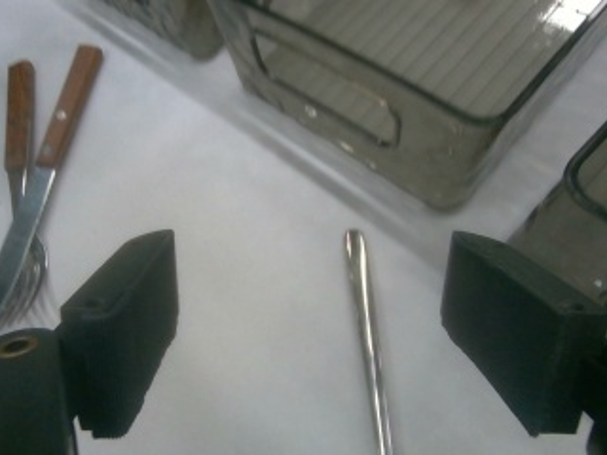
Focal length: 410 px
In the actual world, the white table at (251, 236) is how far from the slim silver metal spoon at (365, 321)?
A: 0.019 m B: 0.046 m C: 0.072 m D: 0.029 m
C
Pick the nearer of the spot at pixel (270, 150) and the spot at pixel (224, 340).
A: the spot at pixel (270, 150) B: the spot at pixel (224, 340)
B
Checking: how far is the spot at pixel (253, 230) from my camera right now?
A: 0.106 m B: 0.217 m C: 0.052 m
B
Say the depth of the slim silver metal spoon at (365, 321).
A: 0.420 m B: 0.191 m
B
does the spot at pixel (399, 364) sit closer to the lens than the white table at (251, 236) does
A: No B: Yes
B
How far off is the spot at pixel (478, 382) from whoever took this picture?
A: 0.177 m B: 0.280 m
A
